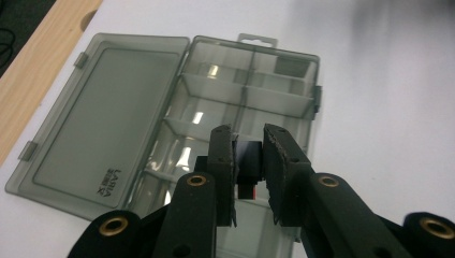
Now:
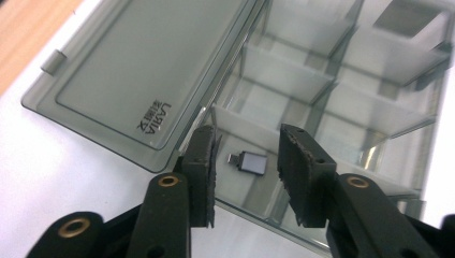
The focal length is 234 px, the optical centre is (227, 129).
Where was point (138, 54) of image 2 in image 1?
[94, 130]
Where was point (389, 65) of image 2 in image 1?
[283, 106]
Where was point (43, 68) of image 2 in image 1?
[20, 157]
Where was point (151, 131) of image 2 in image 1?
[108, 194]
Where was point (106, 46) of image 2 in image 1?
[68, 129]
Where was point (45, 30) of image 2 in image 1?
[19, 121]
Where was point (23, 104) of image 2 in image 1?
[6, 191]
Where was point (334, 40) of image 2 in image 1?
[238, 95]
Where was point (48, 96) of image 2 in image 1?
[26, 178]
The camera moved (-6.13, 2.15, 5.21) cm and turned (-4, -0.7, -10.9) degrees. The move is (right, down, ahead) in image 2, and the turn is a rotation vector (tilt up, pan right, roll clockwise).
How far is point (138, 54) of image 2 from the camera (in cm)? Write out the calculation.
In image 1: (94, 130)
Lens distortion: small
Corrected for the turn = (94, 130) rotated by (4, 0.7, 10.9) degrees = (101, 89)
Parallax in x = 101 - 138 = -37 px
Pixels from centre = 101 - 227 = -126 px
Depth = (focal length * move right - pixels from centre * move ahead) / parallax = (234 * (-6.13) - (-126) * 5.21) / (-37) = (-1434.42 - (-656.46)) / (-37) = -777.96 / (-37) = 21.0 cm
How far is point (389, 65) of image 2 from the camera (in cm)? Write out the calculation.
In image 1: (283, 106)
Lens distortion: small
Corrected for the turn = (283, 106) rotated by (4, 0.7, 10.9) degrees = (291, 101)
Parallax in x = 291 - 389 = -98 px
Pixels from centre = 291 - 227 = 64 px
Depth = (focal length * move right - pixels from centre * move ahead) / parallax = (234 * (-6.13) - 64 * 5.21) / (-98) = (-1434.42 - 333.44) / (-98) = -1767.86 / (-98) = 18.0 cm
